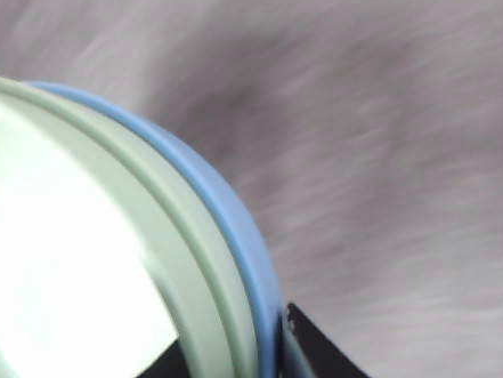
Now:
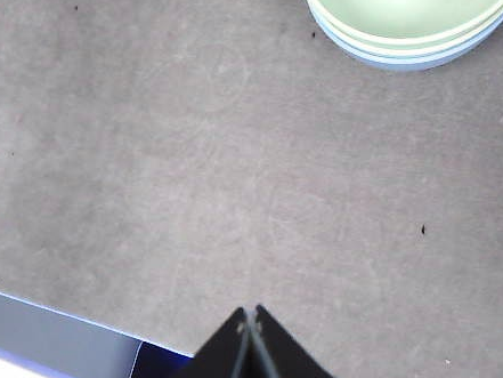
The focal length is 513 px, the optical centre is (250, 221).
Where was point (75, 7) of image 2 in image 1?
out of view
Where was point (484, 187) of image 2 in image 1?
out of view
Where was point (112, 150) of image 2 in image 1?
out of view
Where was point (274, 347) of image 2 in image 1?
on the gripper
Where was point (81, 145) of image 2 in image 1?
out of view
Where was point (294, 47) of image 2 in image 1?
[285, 275]
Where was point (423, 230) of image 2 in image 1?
out of view
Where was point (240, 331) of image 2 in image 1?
on the gripper
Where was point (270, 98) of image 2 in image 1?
hidden
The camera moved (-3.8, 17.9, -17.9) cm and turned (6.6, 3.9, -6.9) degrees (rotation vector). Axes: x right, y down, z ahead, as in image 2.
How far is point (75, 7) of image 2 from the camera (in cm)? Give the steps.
Same point in image 1: out of view, so can't triangulate
Depth ≈ 45.2 cm
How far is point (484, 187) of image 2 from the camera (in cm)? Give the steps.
Same point in image 1: out of view, so can't triangulate
Depth ≈ 33.9 cm
